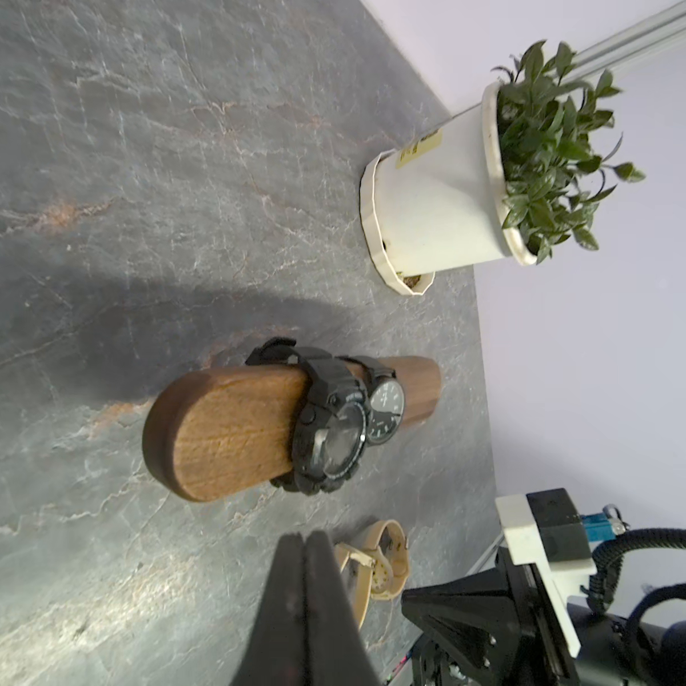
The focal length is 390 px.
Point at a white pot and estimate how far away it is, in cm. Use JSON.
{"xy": [435, 189], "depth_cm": 37.2}
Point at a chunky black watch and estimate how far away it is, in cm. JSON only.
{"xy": [332, 420], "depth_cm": 18.3}
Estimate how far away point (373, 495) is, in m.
0.384
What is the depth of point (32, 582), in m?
0.173
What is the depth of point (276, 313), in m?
0.310
